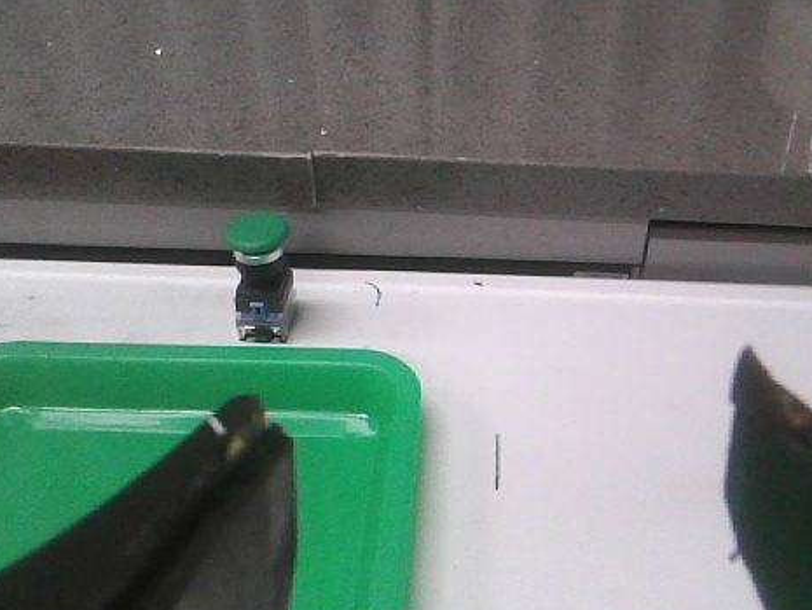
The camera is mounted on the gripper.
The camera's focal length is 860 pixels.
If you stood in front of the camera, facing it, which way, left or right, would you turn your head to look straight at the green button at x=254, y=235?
Right
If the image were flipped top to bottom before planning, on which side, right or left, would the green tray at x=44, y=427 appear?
Left
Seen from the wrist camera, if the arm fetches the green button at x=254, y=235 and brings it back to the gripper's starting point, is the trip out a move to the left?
Yes
